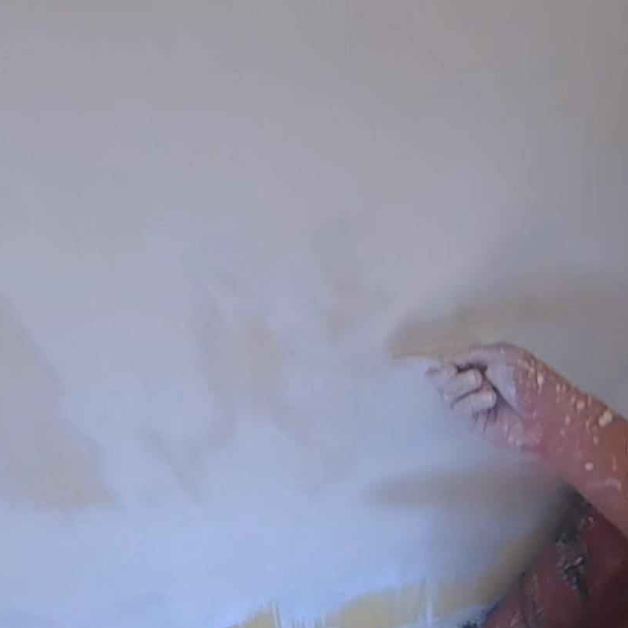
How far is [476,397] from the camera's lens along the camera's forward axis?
0.386 metres

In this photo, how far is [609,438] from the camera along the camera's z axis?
13.58 inches

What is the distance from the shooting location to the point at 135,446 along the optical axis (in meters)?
0.613

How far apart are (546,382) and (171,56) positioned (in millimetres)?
461

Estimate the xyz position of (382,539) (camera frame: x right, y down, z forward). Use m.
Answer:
(0.132, 0.436, 0.927)

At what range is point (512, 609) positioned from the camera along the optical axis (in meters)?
1.040

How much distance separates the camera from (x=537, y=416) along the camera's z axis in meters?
0.366

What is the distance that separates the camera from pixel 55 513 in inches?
26.13

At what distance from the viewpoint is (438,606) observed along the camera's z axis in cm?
118.5

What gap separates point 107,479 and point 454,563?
0.766m

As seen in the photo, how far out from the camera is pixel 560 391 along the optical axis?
1.193 feet

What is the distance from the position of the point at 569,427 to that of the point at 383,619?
1019 mm

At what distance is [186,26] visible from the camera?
569 mm

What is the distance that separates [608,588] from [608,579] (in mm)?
16

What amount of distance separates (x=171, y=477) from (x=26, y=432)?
164 millimetres

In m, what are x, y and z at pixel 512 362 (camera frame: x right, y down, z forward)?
(0.153, 0.039, 0.382)

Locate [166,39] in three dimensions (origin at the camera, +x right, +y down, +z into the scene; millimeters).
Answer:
(-129, -243, 564)

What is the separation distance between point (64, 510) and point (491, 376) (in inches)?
22.00
